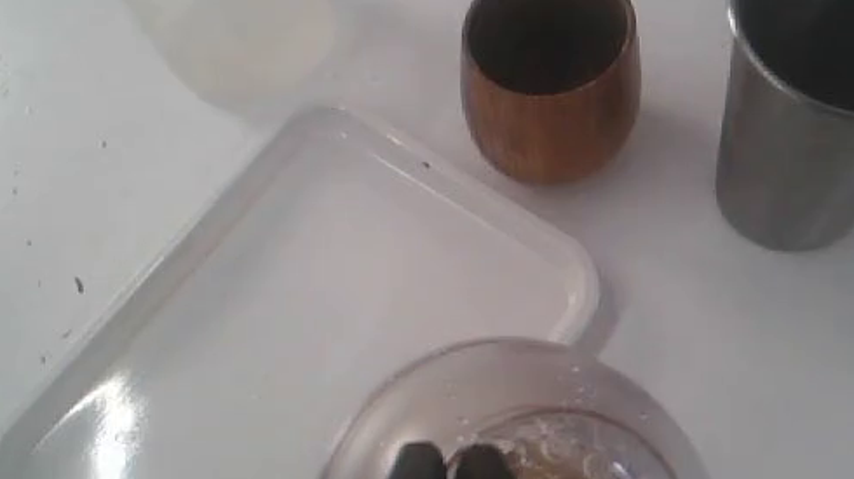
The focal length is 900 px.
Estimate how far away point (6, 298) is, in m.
0.417
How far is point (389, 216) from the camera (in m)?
0.403
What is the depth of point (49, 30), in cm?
47.9
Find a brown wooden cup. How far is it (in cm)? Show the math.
Position in the image: (549, 33)
Opposite edges: (462, 71), (640, 71)
Size in pixels = 640 - 462 = 178 px
True size ≈ 6.8 cm
Depth = focal length * true size / size in pixels = 900 * 6.8 / 178 = 34.4 cm
